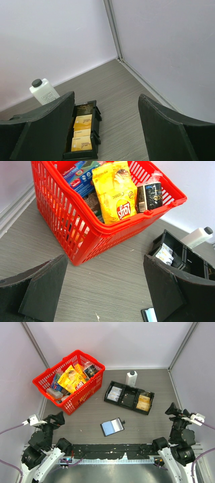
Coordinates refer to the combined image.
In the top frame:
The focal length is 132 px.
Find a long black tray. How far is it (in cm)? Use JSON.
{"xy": [97, 134], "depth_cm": 39.8}
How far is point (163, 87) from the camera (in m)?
0.469
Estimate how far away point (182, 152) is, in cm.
6.6
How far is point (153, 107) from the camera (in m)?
0.102
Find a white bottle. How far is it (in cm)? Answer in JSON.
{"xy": [43, 93], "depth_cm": 49.9}
